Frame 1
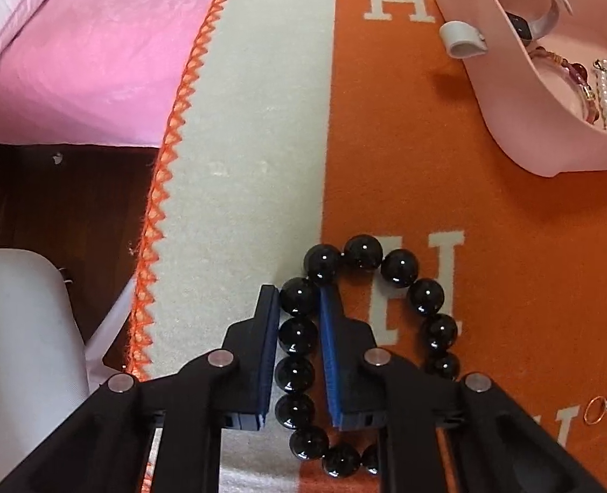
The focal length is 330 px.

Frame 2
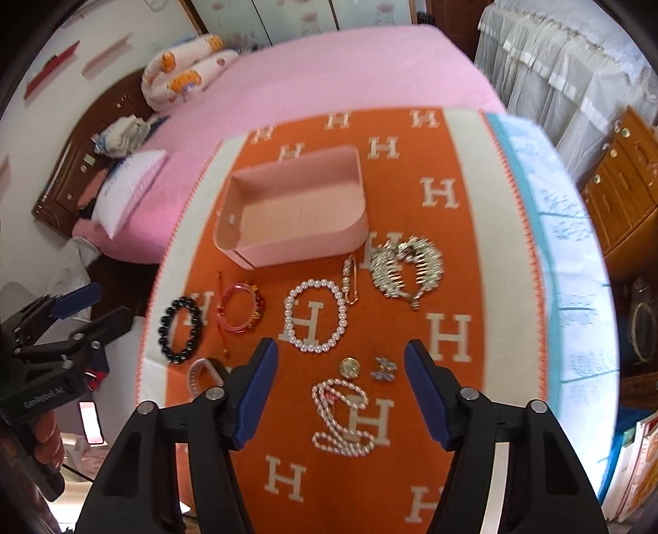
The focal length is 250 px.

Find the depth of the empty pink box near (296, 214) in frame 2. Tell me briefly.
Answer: Approximately 33.5cm.
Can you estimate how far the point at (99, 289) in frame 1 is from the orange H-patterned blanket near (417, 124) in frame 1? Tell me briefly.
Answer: About 96.5cm.
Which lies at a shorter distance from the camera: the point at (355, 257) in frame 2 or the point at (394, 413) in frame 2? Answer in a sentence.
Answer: The nearer one is the point at (394, 413) in frame 2.
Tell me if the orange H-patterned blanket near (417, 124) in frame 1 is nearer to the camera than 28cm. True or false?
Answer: True.
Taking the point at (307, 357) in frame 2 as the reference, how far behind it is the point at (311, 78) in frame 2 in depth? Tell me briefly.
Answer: About 55.8cm further away.
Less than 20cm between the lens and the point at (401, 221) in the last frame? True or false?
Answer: False.
